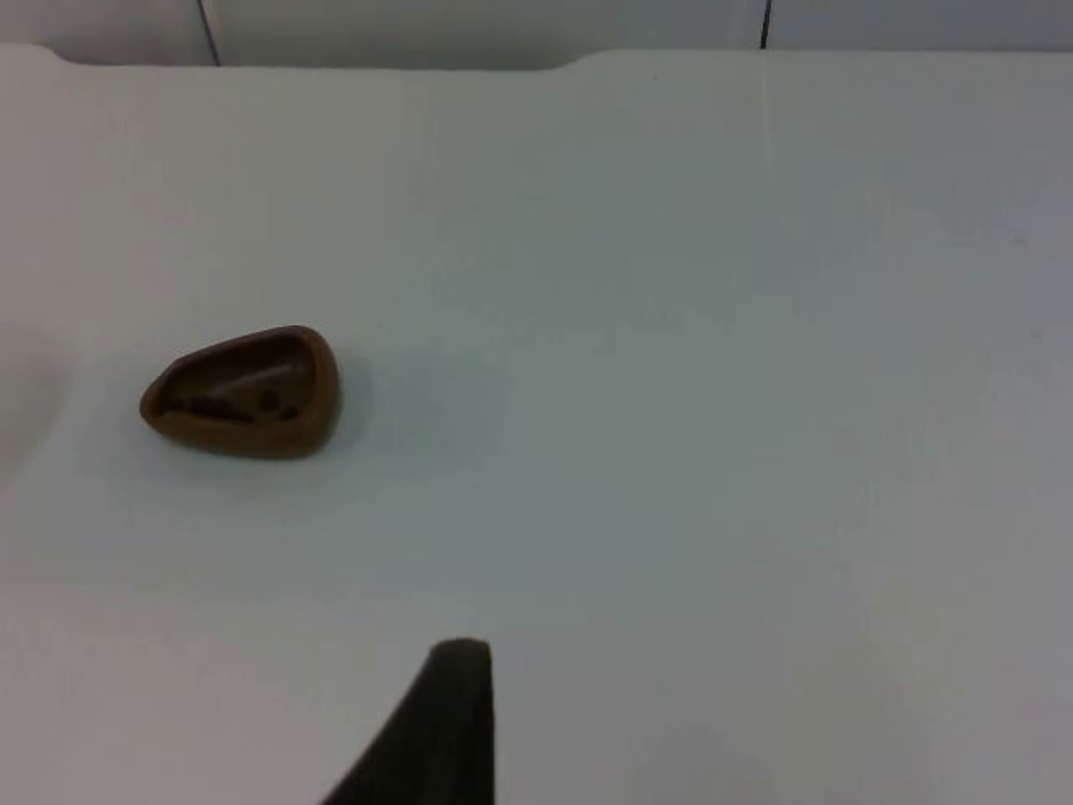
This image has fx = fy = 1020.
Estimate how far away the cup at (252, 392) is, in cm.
49.5
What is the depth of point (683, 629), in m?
0.426
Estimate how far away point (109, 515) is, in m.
0.477
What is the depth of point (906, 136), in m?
0.644
